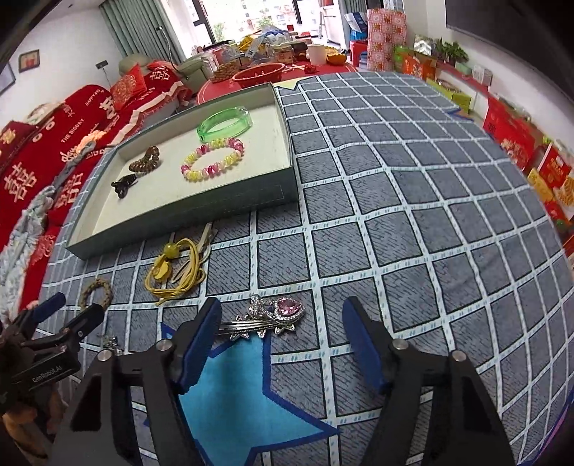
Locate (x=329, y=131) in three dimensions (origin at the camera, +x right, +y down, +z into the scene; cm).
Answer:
(5.3, -12.3, 21.2)

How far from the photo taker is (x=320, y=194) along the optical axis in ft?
0.554

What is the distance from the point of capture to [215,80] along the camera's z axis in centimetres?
83.1

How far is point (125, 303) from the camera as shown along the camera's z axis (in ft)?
0.514

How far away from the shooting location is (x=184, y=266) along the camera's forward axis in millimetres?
161

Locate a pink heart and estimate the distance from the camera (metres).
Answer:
(269,317), 0.126 metres

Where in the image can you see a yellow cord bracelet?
[176, 269]

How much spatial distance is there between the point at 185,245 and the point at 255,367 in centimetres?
10.9

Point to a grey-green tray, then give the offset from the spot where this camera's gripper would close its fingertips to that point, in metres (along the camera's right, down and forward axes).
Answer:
(187, 215), offset (-0.077, -0.060, 0.037)

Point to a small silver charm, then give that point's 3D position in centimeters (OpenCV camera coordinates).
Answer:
(109, 341), at (-15.0, 8.4, 13.6)

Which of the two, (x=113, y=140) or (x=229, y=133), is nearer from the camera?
(x=229, y=133)

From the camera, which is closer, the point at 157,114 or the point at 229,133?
the point at 229,133

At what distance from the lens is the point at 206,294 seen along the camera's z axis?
145 millimetres

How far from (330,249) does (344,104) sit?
0.223m

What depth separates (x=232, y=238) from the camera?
0.165 metres

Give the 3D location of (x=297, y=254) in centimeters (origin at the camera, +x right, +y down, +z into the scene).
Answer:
(1.1, 0.6, 14.7)

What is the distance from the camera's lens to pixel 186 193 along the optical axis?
0.662 ft

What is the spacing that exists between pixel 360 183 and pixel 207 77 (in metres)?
2.487

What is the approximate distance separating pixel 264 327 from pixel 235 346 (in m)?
0.022

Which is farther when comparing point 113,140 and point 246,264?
point 113,140

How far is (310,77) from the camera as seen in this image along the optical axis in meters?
0.315
